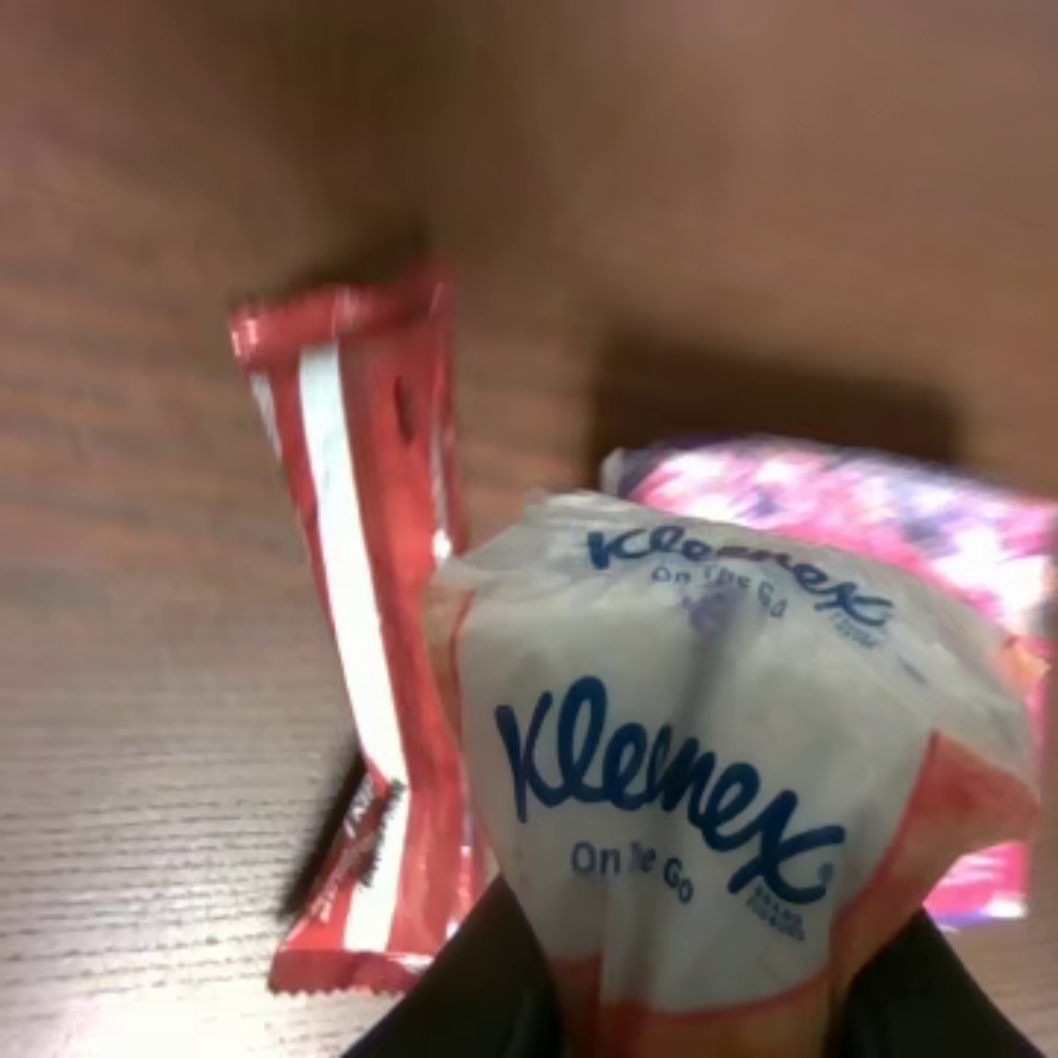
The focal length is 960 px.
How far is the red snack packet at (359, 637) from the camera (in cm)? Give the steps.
Physical span ≈ 16.7 cm
Edge pixels: (339, 285), (381, 990)
Span in the image = √((381 - 339)² + (990 - 285)²) = 706 px
Depth = focal length · physical span / span in the image = 960 · 16.7 / 706 = 22.7 cm
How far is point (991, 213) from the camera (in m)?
0.31
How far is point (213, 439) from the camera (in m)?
0.22
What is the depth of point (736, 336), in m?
0.28
